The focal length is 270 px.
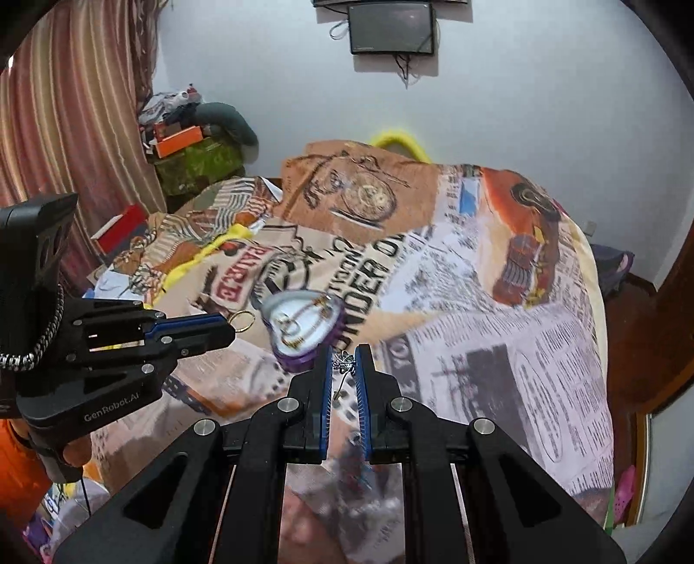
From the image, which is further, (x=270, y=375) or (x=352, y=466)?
(x=270, y=375)

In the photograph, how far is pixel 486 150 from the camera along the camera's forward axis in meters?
1.047

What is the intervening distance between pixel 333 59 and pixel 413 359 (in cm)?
143.5

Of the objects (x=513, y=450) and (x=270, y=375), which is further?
(x=270, y=375)

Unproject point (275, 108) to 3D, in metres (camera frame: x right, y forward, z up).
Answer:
(-0.367, 1.294, 1.051)

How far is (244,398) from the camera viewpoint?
0.255 m

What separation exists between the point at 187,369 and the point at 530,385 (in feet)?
1.264

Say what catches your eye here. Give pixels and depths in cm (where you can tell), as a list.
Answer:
- small silver ornament [345, 363]
- printed blanket [499, 347]: 24.3 cm

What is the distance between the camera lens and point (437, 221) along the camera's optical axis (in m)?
0.562

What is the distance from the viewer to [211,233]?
0.899 metres

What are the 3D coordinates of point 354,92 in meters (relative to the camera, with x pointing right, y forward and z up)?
(0.082, 1.097, 0.986)

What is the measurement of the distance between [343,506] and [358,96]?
148.3 centimetres

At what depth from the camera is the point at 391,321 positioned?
0.311 m

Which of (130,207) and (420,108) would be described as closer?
(130,207)

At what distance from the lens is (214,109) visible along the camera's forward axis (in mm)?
1177

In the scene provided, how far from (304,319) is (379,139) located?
4.080ft

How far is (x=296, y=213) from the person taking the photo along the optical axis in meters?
0.571

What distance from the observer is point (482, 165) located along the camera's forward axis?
1110mm
